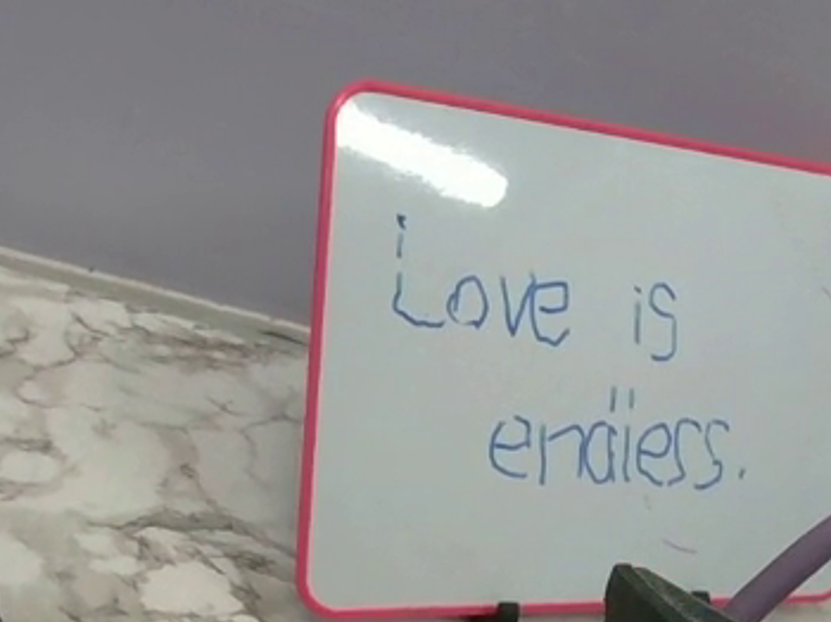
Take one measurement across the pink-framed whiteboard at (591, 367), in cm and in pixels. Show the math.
Real size: about 29.7 cm
Edges: (574, 611), (609, 128)
Size in the image = sqrt((609 - 574)^2 + (611 - 128)^2) = 484 px
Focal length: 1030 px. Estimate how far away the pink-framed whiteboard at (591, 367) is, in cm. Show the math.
Distance = focal length * real size / size in the image = 1030 * 29.7 / 484 = 63.2 cm
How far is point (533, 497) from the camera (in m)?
0.63
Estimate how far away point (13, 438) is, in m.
0.63
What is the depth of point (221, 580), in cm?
60.6
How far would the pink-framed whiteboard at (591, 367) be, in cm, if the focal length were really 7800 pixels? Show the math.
Distance = focal length * real size / size in the image = 7800 * 29.7 / 484 = 478.6 cm
